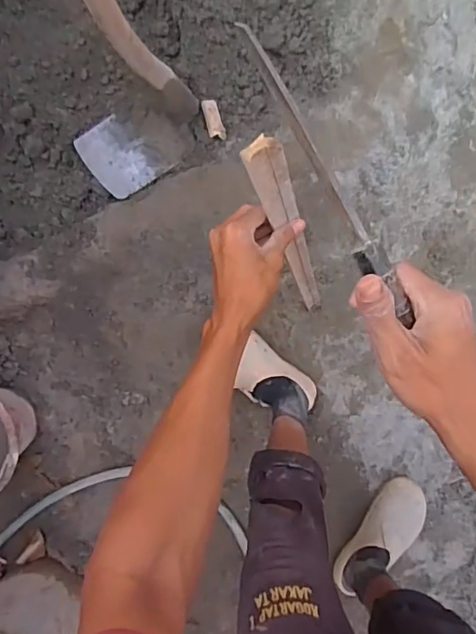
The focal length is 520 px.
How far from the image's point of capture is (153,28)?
42.37 inches

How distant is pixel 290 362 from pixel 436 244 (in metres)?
0.430

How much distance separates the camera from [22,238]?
1.169 meters

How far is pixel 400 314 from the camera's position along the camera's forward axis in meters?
0.366

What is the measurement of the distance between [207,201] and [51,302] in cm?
40.8

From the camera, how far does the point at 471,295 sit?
1.180 m

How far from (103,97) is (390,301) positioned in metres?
1.004

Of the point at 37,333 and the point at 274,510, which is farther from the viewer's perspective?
the point at 37,333

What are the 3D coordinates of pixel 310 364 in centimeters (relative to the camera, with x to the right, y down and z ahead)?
(16.4, 10.5, 117.6)

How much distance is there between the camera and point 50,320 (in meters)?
1.178

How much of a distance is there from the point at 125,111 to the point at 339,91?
467 mm

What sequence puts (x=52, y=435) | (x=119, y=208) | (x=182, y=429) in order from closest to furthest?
(x=182, y=429) < (x=119, y=208) < (x=52, y=435)

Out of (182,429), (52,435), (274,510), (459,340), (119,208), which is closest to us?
(459,340)

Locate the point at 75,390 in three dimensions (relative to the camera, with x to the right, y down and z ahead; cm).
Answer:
(-38.6, 17.3, 125.3)

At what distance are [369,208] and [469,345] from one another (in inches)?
33.13

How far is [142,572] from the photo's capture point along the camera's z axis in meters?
0.354

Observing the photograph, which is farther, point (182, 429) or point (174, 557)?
point (182, 429)

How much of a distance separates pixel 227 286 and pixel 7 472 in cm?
83.5

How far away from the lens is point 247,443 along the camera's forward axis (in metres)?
1.224

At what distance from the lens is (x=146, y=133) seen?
44.80 inches

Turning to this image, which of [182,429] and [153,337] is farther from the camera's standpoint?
[153,337]

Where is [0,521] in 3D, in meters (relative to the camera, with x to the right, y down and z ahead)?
(-0.596, 0.512, 1.335)

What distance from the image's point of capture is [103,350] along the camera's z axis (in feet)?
3.952
